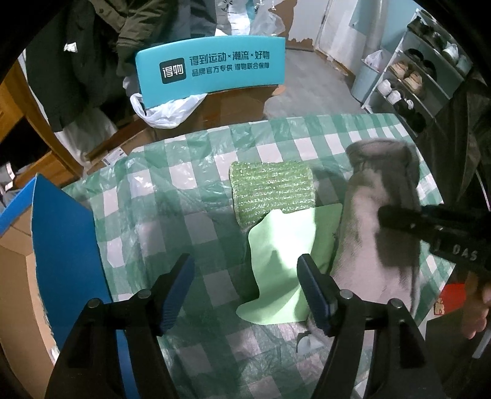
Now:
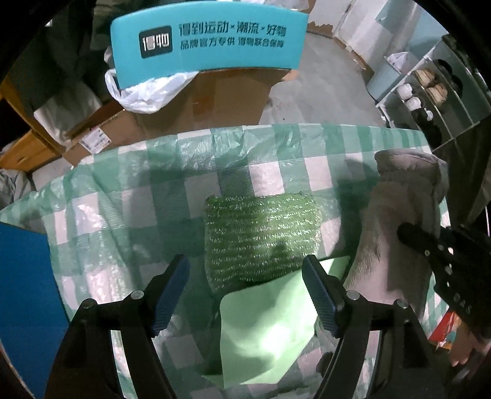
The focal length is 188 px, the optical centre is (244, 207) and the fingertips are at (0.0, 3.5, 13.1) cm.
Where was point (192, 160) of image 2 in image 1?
[219, 144]
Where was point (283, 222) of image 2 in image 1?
[285, 177]
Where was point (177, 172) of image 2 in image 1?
[209, 152]
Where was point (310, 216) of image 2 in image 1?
[303, 172]
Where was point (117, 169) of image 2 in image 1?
[165, 153]
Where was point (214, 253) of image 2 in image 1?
[240, 198]
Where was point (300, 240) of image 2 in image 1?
[299, 188]
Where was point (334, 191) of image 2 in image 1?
[320, 160]
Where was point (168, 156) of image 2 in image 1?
[203, 142]
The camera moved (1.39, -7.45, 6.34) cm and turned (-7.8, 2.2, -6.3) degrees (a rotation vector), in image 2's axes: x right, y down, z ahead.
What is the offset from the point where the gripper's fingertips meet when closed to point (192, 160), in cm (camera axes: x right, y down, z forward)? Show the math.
Same point in image 1: (219, 144)
Lens distortion: small
Without the rotation = (219, 144) rotated by (7.8, -2.2, 6.3) degrees = (219, 111)
Parallax in y = 111 − 160 = -49 px
Pixels from centre = 111 − 207 = -96 px
Depth = (focal length × move down − pixels from centre × move ahead) / parallax = (188 × (-7.45) − (-96) × 6.34) / (-49) = (-1400.6 − (-608.64)) / (-49) = -791.96 / (-49) = 16.2 cm
Right of the camera ≈ -4.7 cm
Down from the camera ≈ -4.1 cm
Offset = (right, down, depth) − fingertips = (-4.7, -4.1, 16.2) − (0.0, 3.5, 13.1) = (-4.7, -7.6, 3.1) cm
Between the fingers? no
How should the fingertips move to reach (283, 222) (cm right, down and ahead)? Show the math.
Same point in image 1: (285, 177)
Lens distortion: small
Without the rotation = (285, 177) rotated by (7.8, -2.2, 6.3) degrees = (283, 155)
Parallax in y = 155 − 222 = -67 px
Pixels from centre = 155 − 207 = -52 px
Depth = (focal length × move down − pixels from centre × move ahead) / parallax = (188 × (-7.45) − (-52) × 6.34) / (-67) = (-1400.6 − (-329.68)) / (-67) = -1070.92 / (-67) = 16.0 cm
Right of the camera = (x − centre x) × depth / focal length = (283 − 244) × 16.0 / 188 = 3.3 cm
Down from the camera = (y − centre y) × depth / focal length = (222 − 207) × 16.0 / 188 = 1.3 cm
Offset = (right, down, depth) − fingertips = (3.3, 1.3, 16.0) − (0.0, 3.5, 13.1) = (3.3, -2.2, 2.9) cm
Between the fingers? no
